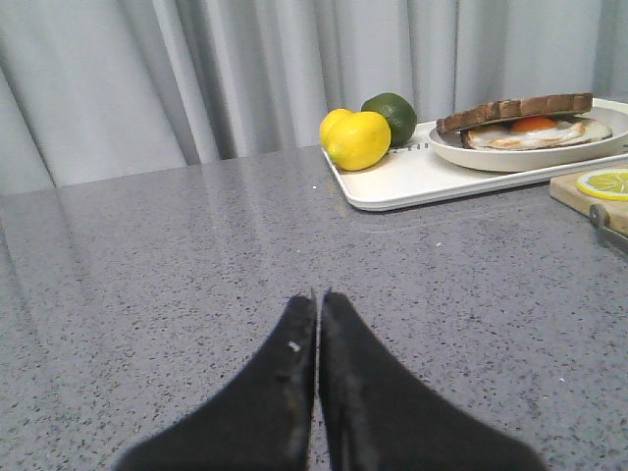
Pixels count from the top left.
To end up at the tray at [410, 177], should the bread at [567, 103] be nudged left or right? Left
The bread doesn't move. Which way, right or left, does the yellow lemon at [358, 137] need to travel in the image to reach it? Right
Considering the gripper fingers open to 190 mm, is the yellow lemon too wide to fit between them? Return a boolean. False
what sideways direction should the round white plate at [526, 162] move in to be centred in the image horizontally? Left
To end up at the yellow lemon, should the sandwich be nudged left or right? Left
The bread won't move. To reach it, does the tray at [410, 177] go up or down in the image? Up
